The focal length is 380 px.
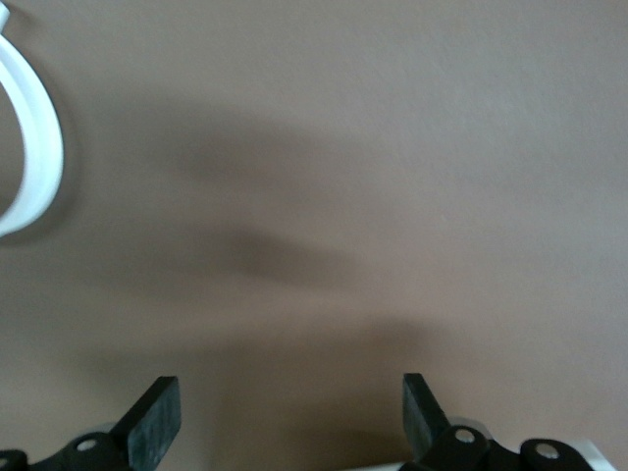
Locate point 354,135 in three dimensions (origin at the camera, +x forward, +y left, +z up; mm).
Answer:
(257, -25, 70)

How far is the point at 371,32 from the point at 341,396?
0.28 m

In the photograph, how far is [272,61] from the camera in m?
0.24

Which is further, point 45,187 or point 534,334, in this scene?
point 534,334

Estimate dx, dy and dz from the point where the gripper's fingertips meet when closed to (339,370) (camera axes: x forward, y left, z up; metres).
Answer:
(0.152, -0.029, -0.047)

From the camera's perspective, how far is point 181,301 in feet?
0.99

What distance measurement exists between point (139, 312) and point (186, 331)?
4.0 centimetres

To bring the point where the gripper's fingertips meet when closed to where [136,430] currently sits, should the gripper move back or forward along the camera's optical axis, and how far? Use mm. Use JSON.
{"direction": "back", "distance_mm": 49}

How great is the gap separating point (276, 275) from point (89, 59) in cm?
19.2

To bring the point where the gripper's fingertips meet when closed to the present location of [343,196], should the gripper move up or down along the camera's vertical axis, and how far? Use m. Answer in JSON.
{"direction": "up", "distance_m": 0.093}

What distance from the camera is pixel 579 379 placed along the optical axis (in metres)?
0.31

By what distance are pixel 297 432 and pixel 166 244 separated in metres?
0.20

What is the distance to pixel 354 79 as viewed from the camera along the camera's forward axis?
0.25m

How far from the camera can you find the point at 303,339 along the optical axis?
308 mm

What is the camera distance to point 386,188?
0.877 ft

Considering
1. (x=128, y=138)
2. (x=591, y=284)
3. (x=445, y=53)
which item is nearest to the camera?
(x=445, y=53)

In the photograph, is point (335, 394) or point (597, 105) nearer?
point (597, 105)

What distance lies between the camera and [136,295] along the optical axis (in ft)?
0.99

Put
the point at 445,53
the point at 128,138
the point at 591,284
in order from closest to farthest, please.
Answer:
the point at 445,53
the point at 128,138
the point at 591,284

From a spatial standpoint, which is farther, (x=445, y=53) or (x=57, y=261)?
(x=57, y=261)

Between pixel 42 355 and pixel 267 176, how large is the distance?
0.25 m

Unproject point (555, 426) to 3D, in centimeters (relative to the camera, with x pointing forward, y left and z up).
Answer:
(32.6, -20.7, -16.2)

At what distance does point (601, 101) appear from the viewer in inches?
9.62

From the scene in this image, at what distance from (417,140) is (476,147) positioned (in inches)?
1.58

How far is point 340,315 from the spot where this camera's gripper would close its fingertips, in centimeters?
13.9

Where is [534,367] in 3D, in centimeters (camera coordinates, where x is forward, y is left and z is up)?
(30.9, -17.8, -10.5)

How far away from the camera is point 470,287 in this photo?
28.8 cm
